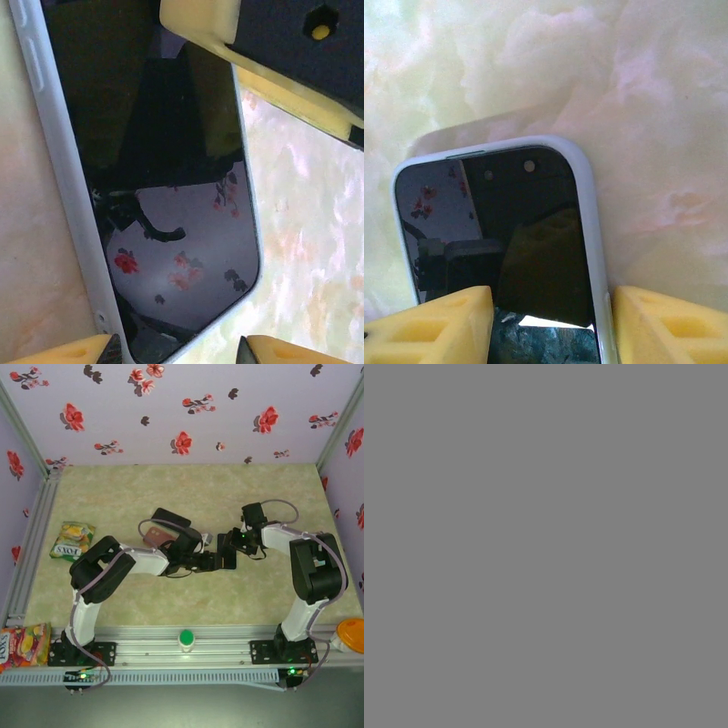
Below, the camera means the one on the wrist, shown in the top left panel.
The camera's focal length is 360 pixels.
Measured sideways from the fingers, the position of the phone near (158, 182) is 0.7 cm to the left.
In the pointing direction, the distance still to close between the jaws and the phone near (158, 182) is 2.6 cm.
